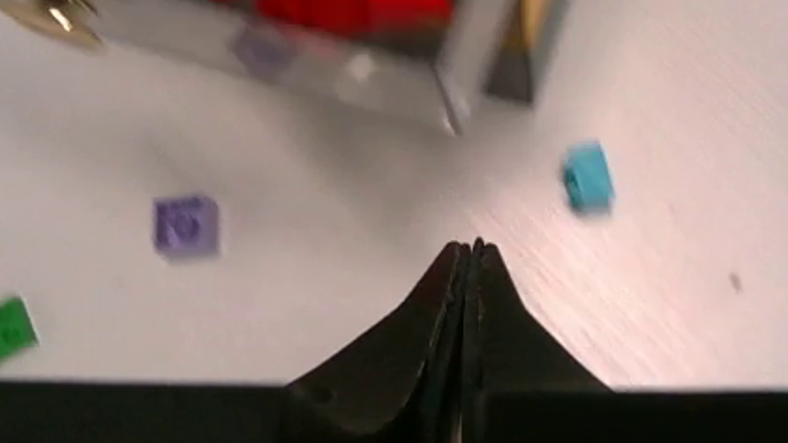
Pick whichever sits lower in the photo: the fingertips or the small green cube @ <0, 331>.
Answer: The small green cube @ <0, 331>.
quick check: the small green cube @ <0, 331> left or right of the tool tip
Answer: Left.
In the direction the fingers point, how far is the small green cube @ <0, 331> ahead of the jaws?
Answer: 123 millimeters.
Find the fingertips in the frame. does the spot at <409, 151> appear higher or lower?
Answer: Higher.
